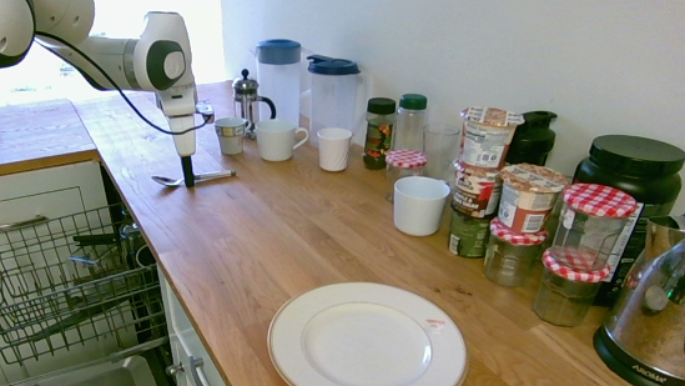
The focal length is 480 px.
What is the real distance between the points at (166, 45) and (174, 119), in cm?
13.6
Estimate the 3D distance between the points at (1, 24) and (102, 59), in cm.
39.6
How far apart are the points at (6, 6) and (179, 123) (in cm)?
46.3
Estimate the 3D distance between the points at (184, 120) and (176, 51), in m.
0.125
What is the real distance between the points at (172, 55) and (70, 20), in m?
0.248
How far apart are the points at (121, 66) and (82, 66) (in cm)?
6.7
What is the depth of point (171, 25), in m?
0.888
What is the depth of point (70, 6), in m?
0.627
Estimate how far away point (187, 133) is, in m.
0.949
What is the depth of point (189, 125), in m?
0.945
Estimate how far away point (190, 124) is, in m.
0.945
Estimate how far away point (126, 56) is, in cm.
84.3
